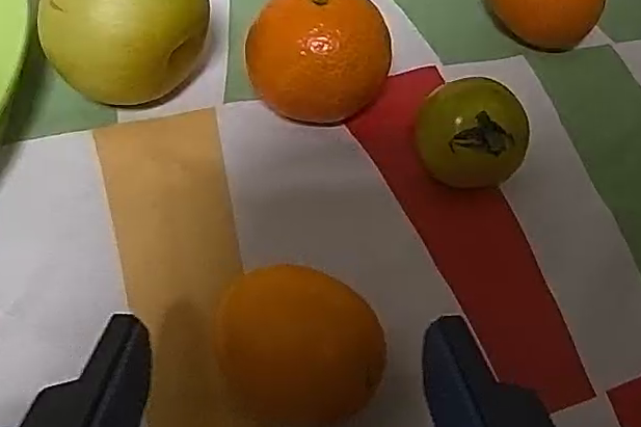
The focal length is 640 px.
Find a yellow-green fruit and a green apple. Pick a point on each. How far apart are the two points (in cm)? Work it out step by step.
Yellow-green fruit: pixel (469, 124), depth ≈ 15.0 cm
Green apple: pixel (123, 6), depth ≈ 16.1 cm
Offset across the image ≈ 9.3 cm
Depth offset = 16.1 - 15.0 = 1.1 cm
Distance = sqrt(offset across the image^2 + depth offset^2) = sqrt(9.3^2 + 1.1^2) = 9.4 cm
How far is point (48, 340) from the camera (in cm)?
14.1
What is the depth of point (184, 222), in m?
0.162
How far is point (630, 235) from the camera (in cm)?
15.3
